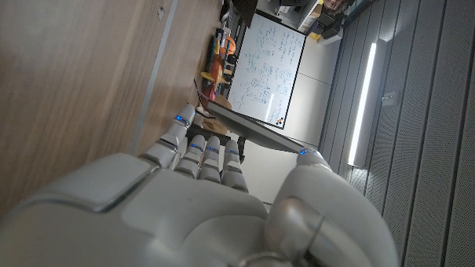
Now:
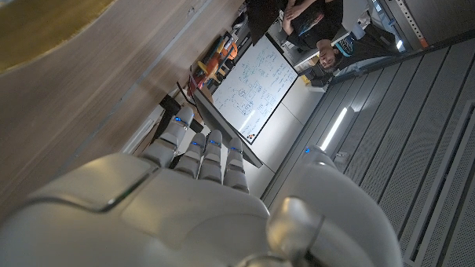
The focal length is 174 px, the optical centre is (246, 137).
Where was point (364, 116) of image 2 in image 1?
[401, 41]
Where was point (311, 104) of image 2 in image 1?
[331, 59]
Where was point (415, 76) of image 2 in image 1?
out of view
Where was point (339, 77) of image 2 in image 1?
[352, 13]
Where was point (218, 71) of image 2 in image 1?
[224, 72]
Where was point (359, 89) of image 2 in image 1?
[383, 13]
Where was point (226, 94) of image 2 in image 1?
[240, 91]
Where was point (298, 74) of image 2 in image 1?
[305, 35]
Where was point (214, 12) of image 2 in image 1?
[192, 6]
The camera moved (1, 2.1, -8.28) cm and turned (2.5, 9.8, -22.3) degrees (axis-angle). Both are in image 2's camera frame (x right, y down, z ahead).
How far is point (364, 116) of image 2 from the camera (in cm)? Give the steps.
Same point in image 1: (401, 41)
Lens distortion: small, but non-square pixels can throw off triangulation
Depth by eye ≈ 206.9 cm
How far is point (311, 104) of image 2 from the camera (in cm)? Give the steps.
Same point in image 1: (331, 59)
Lens distortion: small, but non-square pixels can throw off triangulation
Depth by eye ≈ 279.7 cm
